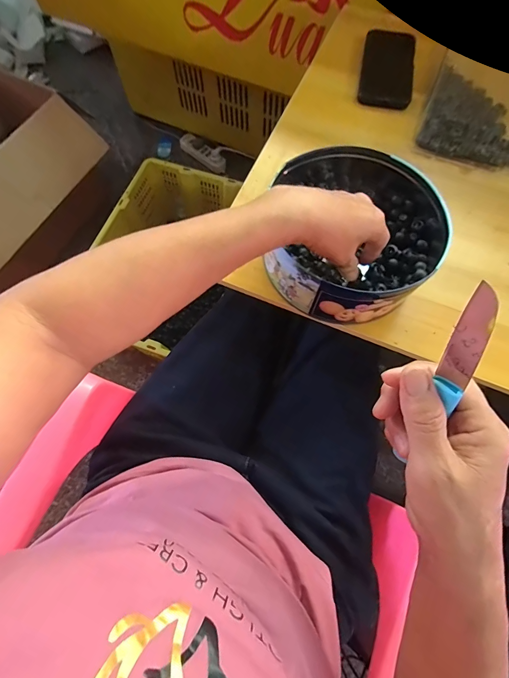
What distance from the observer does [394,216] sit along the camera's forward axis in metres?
0.396

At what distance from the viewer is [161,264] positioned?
0.250 m

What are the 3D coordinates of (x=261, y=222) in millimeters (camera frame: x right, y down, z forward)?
(6, -90, 260)

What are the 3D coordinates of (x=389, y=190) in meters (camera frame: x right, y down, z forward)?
(0.162, -0.178, 0.400)

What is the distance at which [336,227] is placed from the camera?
0.286m

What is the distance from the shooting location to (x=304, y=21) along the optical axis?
683mm

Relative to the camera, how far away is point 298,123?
497 mm

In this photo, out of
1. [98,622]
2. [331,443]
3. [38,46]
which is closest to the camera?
[98,622]

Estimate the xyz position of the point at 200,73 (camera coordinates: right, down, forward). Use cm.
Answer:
(-15.7, -77.2, 97.0)

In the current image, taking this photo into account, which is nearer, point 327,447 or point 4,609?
point 4,609

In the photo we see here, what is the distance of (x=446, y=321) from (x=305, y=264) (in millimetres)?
176

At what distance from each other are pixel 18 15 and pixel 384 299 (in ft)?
6.121

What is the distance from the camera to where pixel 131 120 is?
49.10 inches

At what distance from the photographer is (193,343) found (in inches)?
20.80

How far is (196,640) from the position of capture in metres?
0.196

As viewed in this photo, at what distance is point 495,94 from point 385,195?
0.295 metres

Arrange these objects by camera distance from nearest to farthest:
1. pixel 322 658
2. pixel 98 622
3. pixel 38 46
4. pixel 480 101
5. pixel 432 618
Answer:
pixel 98 622
pixel 432 618
pixel 322 658
pixel 480 101
pixel 38 46

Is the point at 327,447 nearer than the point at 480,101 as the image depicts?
Yes

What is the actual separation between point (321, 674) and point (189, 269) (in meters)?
0.343

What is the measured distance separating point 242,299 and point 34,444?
1.077 ft

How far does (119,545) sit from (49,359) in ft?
0.433

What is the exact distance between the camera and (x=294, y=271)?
0.340 m
